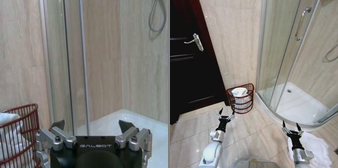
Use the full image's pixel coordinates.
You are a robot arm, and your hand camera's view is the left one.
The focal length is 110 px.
Q1. closest to cam between the hamper @ (11, 140) and the surface at (30, 68)? Format: JSON
A1. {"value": "hamper @ (11, 140)"}

Q2. What distance is the surface at (166, 113) from the camera at in inches? Format: JSON
A2. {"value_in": 36.8}

Q3. Which is nearest the camera out of the surface at (18, 128) and the surface at (26, 25)? Format: JSON
A3. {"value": "surface at (18, 128)"}

Q4. Guess how far the surface at (143, 17) is from the lens. Report lengths in inches. Format: JSON
A4. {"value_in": 40.7}

Q5. Guess how far the surface at (10, 121) is from the lens. Report lengths in inches. Format: JSON
A5. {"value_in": 20.6}

